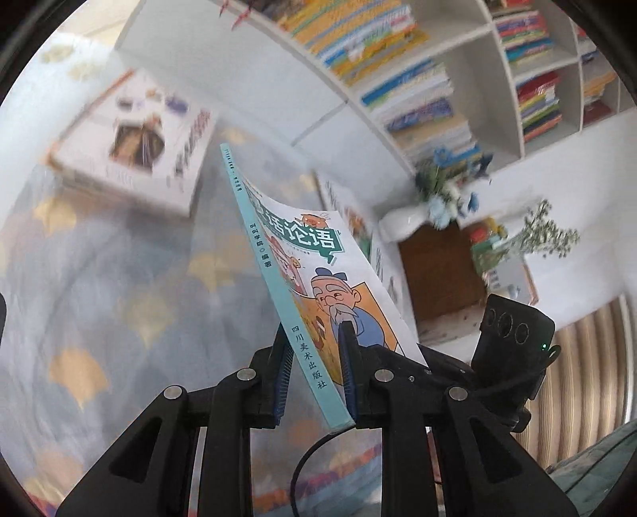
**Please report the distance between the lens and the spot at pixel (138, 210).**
about 8.1 inches

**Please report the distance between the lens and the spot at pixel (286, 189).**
about 17.2 inches

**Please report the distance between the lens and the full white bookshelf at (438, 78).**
about 15.6 inches

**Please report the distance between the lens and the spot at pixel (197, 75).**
about 12.8 inches

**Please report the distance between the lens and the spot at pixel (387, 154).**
about 22.7 inches

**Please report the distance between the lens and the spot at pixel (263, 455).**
about 8.2 inches

